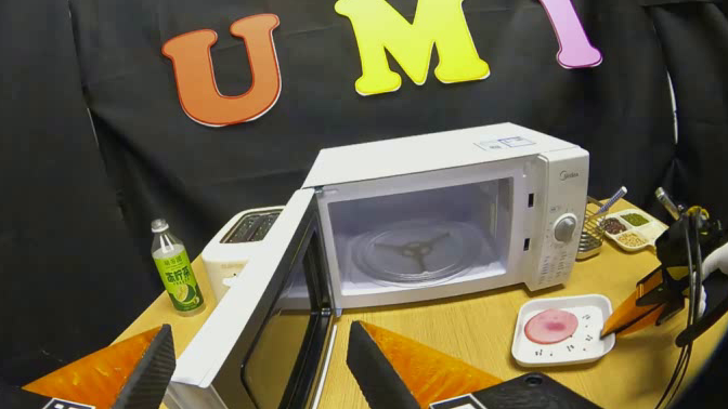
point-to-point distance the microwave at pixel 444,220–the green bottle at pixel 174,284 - 0.524 metres.
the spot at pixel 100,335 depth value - 0.684 metres.
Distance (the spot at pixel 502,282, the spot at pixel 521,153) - 0.225 metres.
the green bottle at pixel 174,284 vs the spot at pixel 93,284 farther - The spot at pixel 93,284.
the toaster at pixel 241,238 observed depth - 0.491 metres.
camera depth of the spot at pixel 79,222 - 0.644 metres.
